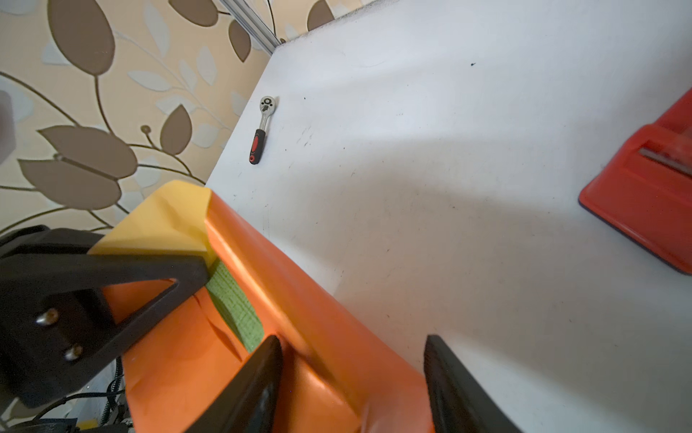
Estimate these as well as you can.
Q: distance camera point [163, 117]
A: 21.7 in.
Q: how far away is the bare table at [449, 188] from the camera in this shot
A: 8.6 in.
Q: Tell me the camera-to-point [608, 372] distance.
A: 5.1 in.
